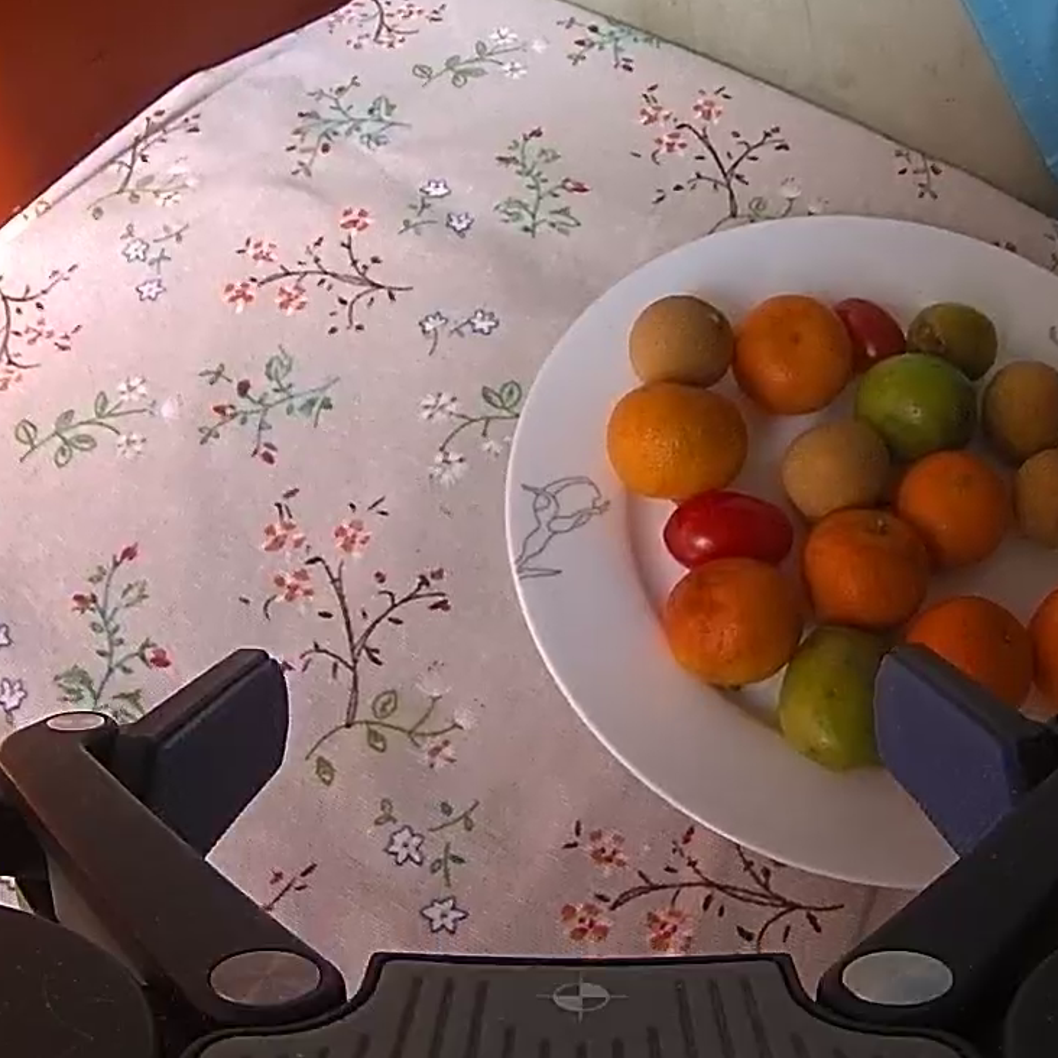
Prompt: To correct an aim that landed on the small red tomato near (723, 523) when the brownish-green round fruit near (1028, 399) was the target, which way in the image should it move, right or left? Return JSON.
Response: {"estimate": "right"}

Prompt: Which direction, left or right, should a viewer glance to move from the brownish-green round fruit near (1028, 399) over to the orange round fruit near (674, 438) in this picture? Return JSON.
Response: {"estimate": "left"}

